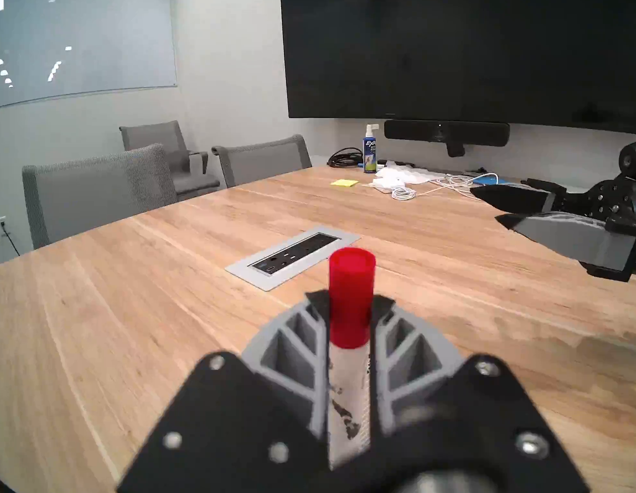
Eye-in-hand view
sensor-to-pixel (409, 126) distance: 43.8 inches
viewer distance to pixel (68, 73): 71.6 inches
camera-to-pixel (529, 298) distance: 16.2 inches
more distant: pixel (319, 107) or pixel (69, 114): pixel (69, 114)
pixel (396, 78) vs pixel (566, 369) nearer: pixel (566, 369)
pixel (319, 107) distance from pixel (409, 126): 17.8 inches
